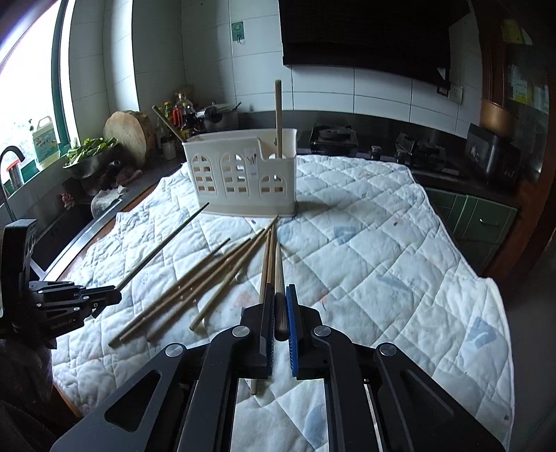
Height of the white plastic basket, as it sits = 14.2 cm
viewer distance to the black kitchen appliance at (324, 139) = 81.8 cm
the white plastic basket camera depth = 33.3 cm
